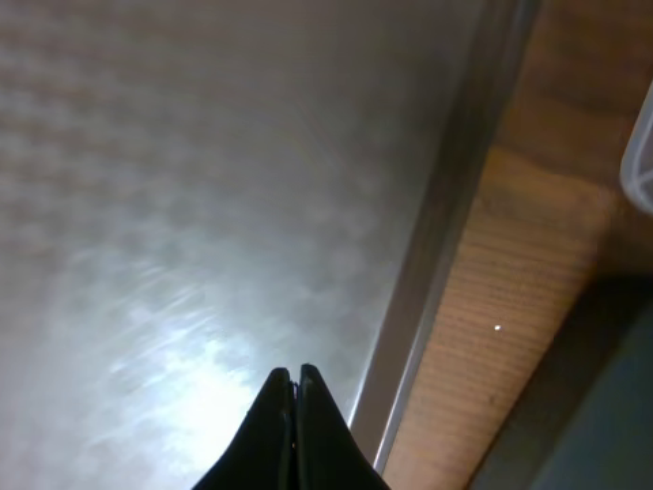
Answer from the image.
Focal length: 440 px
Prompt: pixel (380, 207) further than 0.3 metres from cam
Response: no

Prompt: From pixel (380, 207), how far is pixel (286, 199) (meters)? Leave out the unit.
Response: 0.037

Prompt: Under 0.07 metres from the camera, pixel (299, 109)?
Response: no

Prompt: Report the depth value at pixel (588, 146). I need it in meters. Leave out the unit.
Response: 0.170

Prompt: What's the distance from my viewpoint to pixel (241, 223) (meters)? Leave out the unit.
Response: 0.177

